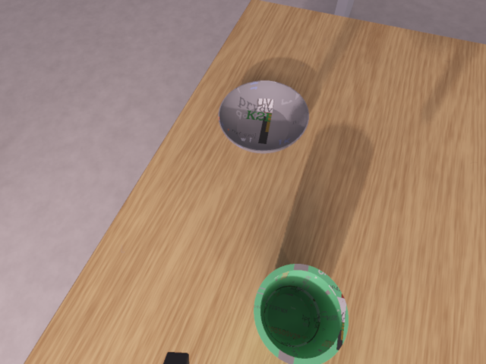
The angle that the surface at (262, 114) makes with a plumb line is 90°.
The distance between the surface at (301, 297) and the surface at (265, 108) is 19.0 centimetres.
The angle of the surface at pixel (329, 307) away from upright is 4°.
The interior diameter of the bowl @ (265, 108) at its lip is 8.5 centimetres.
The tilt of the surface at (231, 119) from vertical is 45°.
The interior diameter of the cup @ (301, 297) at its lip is 4.5 centimetres.
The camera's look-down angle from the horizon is 63°.
